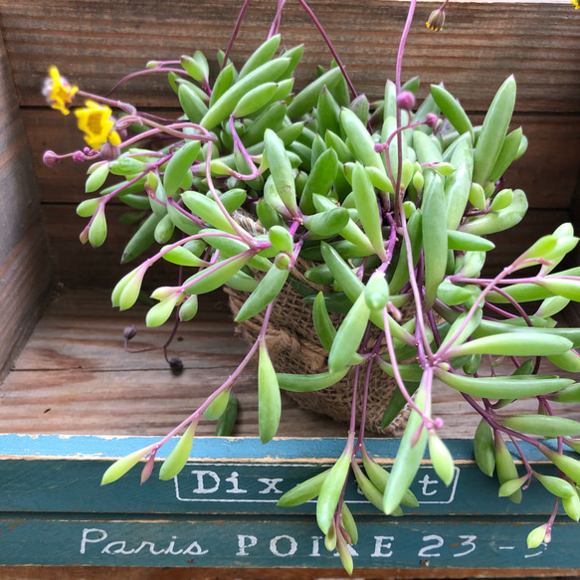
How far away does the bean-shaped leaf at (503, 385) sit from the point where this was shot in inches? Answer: 10.4 inches
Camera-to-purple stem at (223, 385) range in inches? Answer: 11.1 inches
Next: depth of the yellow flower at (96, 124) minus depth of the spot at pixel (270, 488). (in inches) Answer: -3.3 inches
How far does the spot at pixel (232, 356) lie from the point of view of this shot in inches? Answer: 16.7 inches
